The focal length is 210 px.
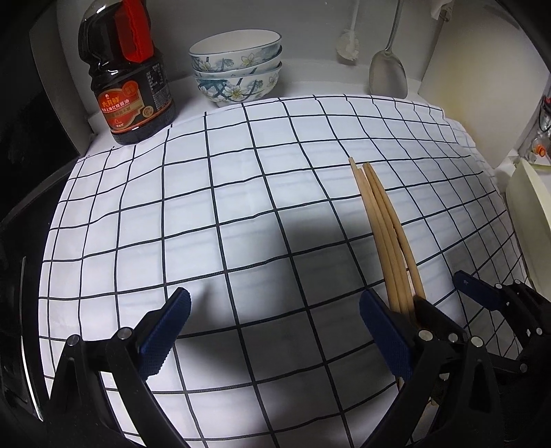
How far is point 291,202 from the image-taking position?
172 millimetres

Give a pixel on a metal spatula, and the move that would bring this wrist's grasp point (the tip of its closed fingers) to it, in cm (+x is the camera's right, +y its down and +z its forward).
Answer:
[389,69], offset (18.9, -30.0, 10.2)

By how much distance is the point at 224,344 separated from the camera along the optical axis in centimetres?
11.7

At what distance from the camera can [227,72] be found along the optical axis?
181mm

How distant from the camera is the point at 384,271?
0.472ft

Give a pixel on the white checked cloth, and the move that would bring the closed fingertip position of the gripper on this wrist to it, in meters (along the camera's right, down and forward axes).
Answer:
(241, 193), offset (-0.028, -0.066, 0.045)

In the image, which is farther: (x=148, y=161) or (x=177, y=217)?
(x=148, y=161)

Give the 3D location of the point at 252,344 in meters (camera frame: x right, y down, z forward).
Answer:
(-0.014, 0.072, 0.118)

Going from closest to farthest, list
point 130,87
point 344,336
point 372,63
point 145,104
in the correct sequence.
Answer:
point 344,336
point 130,87
point 145,104
point 372,63

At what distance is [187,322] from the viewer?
0.403 feet

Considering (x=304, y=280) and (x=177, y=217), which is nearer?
(x=304, y=280)

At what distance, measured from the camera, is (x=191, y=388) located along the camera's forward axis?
0.328 feet

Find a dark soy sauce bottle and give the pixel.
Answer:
(127, 76)

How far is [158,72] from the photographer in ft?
0.560

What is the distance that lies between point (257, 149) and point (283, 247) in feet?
0.356

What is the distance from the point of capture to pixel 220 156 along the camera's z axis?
0.633 ft

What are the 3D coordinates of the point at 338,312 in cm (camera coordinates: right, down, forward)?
(4.2, 5.5, 13.0)

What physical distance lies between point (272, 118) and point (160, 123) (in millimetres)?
145

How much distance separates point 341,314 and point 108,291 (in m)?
0.179

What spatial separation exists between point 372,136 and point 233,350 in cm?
26.7

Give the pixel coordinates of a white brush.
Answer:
(348, 45)
